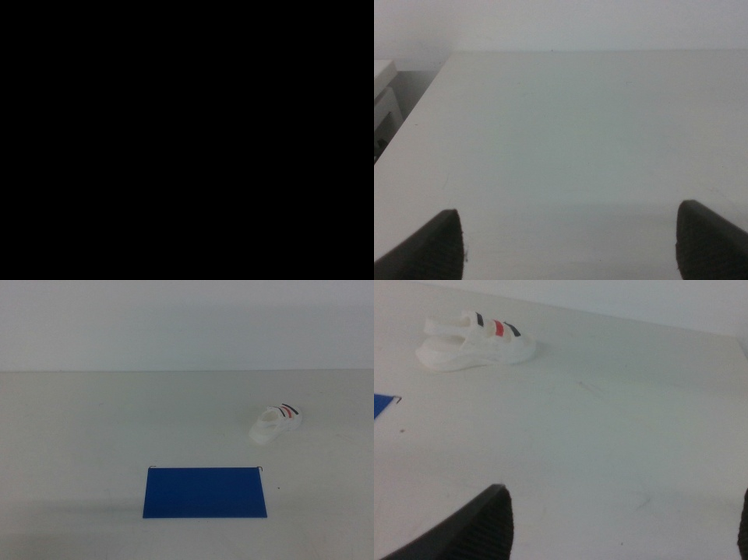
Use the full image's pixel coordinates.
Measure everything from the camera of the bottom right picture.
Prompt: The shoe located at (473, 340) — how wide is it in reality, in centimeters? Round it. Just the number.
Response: 6

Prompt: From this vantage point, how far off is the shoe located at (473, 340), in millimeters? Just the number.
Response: 409

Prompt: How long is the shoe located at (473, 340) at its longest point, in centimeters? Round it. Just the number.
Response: 11

